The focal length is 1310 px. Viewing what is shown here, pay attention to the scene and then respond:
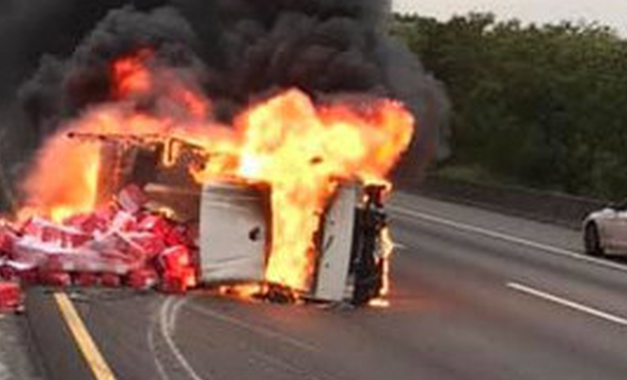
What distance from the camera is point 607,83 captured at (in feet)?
106

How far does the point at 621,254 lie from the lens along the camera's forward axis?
73.7ft

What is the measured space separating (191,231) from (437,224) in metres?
13.3

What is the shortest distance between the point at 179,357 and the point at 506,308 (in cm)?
534

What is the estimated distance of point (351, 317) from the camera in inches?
536

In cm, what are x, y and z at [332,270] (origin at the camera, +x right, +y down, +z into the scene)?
(20, 88, 1439)

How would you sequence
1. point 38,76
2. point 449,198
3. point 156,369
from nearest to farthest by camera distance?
point 156,369 → point 38,76 → point 449,198

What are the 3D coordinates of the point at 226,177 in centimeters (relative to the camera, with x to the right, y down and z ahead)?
(-97, -14, 1462)

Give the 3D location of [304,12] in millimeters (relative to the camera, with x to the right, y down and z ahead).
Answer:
(-132, -2434, 18019)

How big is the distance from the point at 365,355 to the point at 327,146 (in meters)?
4.29

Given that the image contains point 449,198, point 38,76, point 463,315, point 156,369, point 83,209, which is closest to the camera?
point 156,369

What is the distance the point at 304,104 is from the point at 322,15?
2554 millimetres

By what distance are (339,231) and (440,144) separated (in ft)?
11.1

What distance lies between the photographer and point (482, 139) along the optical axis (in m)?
40.4

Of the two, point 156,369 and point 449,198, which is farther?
point 449,198

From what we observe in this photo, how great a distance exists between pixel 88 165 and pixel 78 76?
186 cm

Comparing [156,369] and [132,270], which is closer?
[156,369]

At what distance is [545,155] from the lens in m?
37.5

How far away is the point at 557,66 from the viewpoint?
37598 millimetres

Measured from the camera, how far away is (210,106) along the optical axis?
17.0m

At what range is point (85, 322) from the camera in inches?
493

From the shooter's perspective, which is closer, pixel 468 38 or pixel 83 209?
pixel 83 209

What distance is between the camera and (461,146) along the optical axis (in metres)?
42.1
